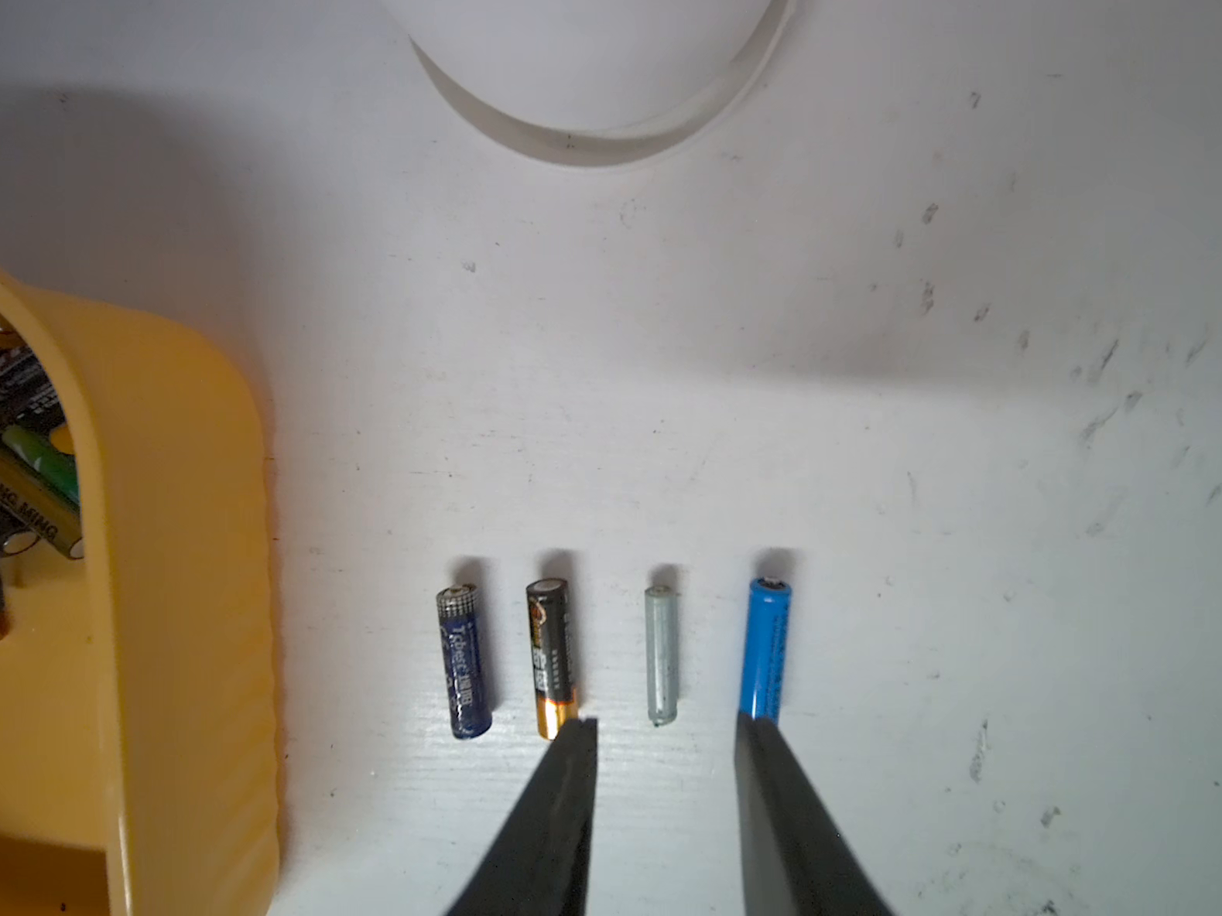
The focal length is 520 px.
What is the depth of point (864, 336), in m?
0.172
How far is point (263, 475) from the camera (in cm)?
18.3
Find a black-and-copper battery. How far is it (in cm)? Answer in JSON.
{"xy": [548, 601], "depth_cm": 17.2}
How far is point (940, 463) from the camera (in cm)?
17.5
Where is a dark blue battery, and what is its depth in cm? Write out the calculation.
Position in the image: (470, 717)
Endpoints: (455, 586), (472, 737)
Size in pixels = √((472 − 455)² + (737 − 586)²) = 152 px
Physical size ≈ 4.9 cm
Depth = focal length × physical size ÷ size in pixels = 520 × 4.9 ÷ 152 = 16.8 cm
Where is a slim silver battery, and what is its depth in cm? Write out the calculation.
Position in the image: (662, 604)
Endpoints: (660, 585), (663, 724)
Size in pixels = √((663 − 660)² + (724 − 585)²) = 139 px
Physical size ≈ 4.5 cm
Depth = focal length × physical size ÷ size in pixels = 520 × 4.5 ÷ 139 = 16.8 cm
